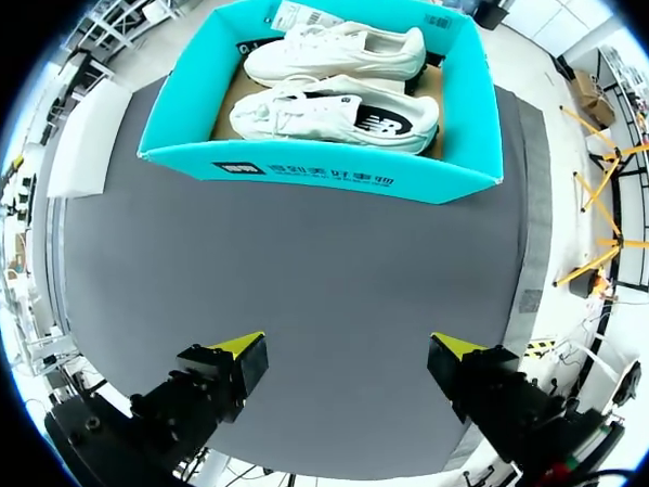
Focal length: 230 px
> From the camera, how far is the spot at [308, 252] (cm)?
Maybe 33.4 cm.
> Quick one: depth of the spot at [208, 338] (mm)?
Looks like 358 mm.
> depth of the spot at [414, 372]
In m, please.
The spot at [414, 372] sits about 0.323 m away.
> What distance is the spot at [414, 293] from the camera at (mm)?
It's roughly 319 mm from the lens.
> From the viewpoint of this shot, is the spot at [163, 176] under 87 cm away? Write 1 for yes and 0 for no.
1
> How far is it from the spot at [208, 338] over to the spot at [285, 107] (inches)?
I get 15.5 in.
